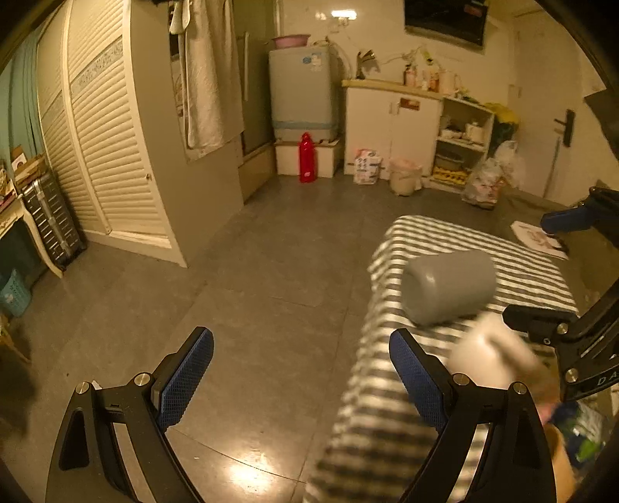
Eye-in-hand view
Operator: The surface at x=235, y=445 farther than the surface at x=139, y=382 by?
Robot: roughly 17.6in
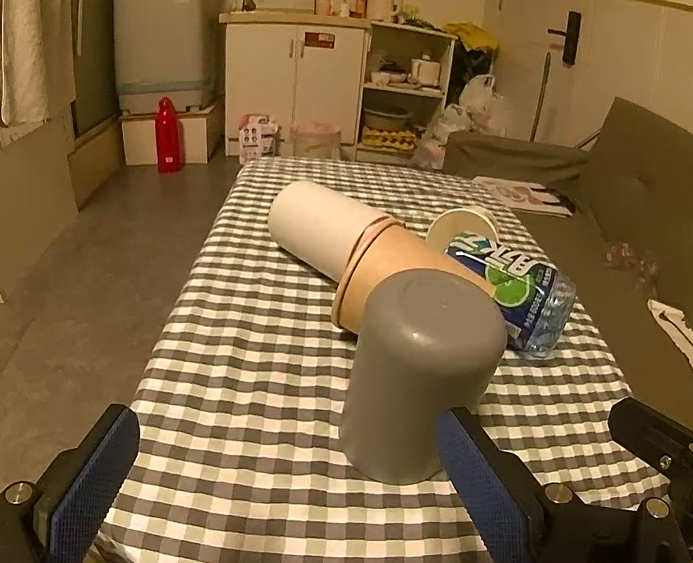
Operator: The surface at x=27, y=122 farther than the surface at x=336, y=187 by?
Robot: roughly 14.9in
